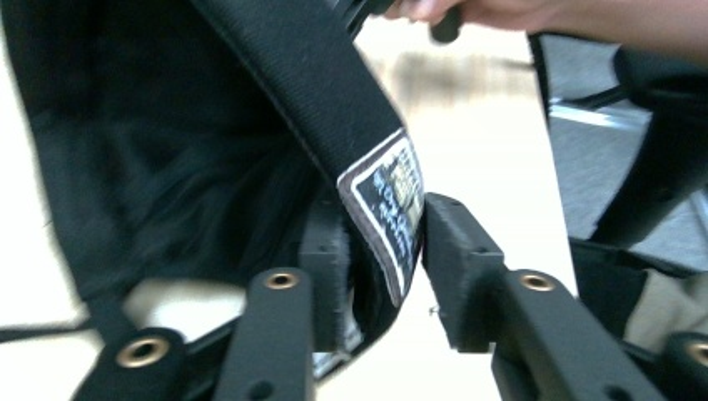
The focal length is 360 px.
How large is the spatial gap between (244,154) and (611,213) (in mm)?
452

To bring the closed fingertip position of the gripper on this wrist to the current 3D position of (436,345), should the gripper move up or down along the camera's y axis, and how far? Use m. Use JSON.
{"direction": "down", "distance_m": 0.064}

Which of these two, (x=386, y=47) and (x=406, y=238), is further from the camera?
(x=386, y=47)

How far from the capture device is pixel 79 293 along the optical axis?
0.177 metres

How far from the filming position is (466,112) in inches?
10.86

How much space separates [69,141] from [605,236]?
570mm

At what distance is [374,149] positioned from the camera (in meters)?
0.083

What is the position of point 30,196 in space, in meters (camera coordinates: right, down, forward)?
(-0.188, -0.003, 0.209)

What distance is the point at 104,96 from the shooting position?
230 millimetres

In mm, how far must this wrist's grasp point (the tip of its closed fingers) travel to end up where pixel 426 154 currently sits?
146

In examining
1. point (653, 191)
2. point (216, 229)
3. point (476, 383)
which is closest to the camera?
point (476, 383)

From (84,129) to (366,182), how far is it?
9.16 inches

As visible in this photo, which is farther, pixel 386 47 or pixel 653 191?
pixel 653 191

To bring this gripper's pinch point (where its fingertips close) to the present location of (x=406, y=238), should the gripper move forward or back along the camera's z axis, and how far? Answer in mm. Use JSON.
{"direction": "back", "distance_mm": 23}

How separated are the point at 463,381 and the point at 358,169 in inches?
5.52

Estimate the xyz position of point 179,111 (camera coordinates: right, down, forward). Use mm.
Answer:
(-111, -57, 228)

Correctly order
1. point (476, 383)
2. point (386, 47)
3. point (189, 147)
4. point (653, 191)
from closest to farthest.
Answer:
1. point (476, 383)
2. point (189, 147)
3. point (386, 47)
4. point (653, 191)

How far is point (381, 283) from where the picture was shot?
0.087 meters

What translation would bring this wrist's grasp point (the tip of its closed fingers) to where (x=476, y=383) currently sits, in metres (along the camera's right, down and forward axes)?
(0.048, 0.079, 0.057)

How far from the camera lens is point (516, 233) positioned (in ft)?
0.719

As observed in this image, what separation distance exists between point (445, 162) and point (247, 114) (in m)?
0.132

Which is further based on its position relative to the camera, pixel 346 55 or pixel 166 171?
pixel 166 171

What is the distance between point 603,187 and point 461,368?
124.7cm

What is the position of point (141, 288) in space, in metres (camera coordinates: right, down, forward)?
(-0.109, 0.045, 0.185)

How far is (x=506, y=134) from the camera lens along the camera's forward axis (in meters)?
0.266

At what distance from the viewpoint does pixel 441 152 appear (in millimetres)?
251

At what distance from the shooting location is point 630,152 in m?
1.258
